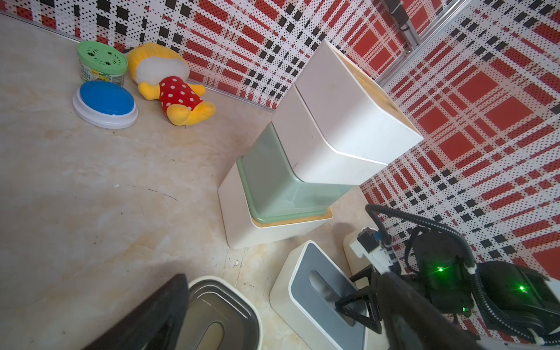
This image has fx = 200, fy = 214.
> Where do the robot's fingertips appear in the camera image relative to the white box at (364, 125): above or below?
Below.
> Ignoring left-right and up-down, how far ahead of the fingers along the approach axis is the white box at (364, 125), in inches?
About 5.6 in.
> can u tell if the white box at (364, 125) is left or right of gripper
Right.
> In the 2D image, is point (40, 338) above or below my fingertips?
Below.
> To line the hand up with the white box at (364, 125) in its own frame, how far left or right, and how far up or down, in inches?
Right 3.4 in, up 1.4 in.
